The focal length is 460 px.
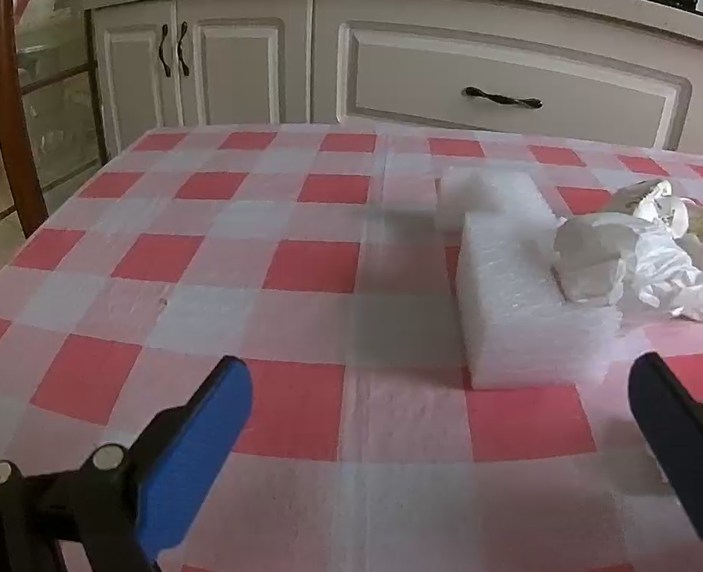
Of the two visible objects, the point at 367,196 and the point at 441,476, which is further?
the point at 367,196

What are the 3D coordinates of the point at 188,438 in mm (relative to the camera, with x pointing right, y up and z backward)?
(-36, -33, -90)

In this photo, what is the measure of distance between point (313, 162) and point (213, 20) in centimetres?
65.1

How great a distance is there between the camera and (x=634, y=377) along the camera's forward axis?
99 mm

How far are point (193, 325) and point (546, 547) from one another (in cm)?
20.6

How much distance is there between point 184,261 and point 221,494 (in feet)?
0.564

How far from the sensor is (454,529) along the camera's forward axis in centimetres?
15.6

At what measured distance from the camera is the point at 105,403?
203mm

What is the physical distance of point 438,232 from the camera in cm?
32.3

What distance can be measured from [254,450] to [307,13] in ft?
2.583

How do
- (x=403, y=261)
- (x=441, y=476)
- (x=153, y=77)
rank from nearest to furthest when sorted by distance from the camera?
(x=441, y=476)
(x=403, y=261)
(x=153, y=77)

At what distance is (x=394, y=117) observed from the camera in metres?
0.786

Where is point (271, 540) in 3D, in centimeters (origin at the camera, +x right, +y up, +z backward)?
(-3.4, -9.7, -15.5)

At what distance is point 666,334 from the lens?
8.94 inches

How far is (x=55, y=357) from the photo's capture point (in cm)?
22.5

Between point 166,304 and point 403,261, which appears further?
point 403,261

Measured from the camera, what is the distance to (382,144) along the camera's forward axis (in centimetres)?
46.5
